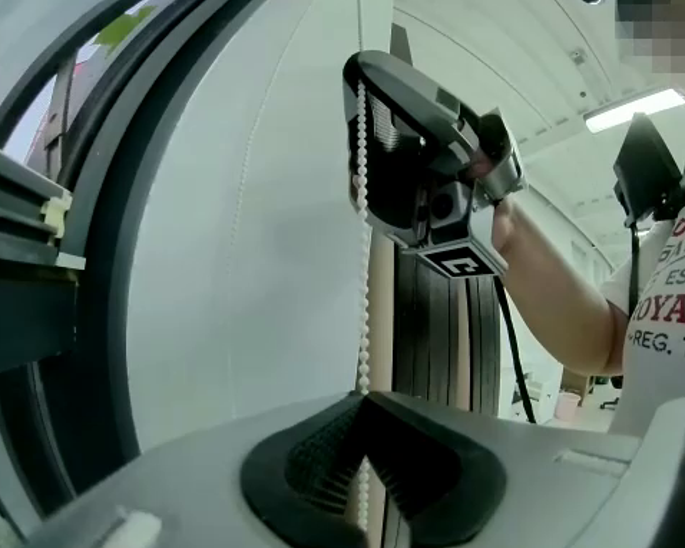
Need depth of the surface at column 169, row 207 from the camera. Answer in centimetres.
Around 20.1 centimetres.
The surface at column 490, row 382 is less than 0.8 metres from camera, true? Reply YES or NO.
YES.
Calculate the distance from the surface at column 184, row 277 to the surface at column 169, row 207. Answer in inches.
Around 3.1 inches.
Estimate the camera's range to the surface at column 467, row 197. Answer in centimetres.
Around 13.0 centimetres.
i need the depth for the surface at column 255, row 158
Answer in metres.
Around 0.245 metres.
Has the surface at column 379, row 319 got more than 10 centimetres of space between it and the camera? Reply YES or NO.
YES.
